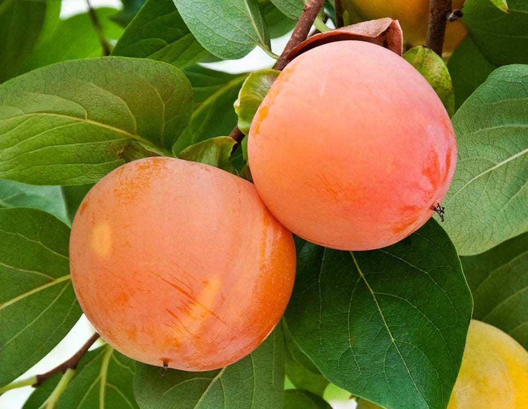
Compute the depth of the ripe orange persimmon at pixel 179,264 in camera coordinates. In cm, please. Leave out the unit. 30.2
Which of these two is further from the camera: the spot at pixel 364,132, the spot at pixel 2,171? spot at pixel 2,171
What is the distance between the curled leaf at pixel 359,32 and the ripe orange persimmon at pixel 179,264, measured point to point in cm? Leave out the unit. 9.8
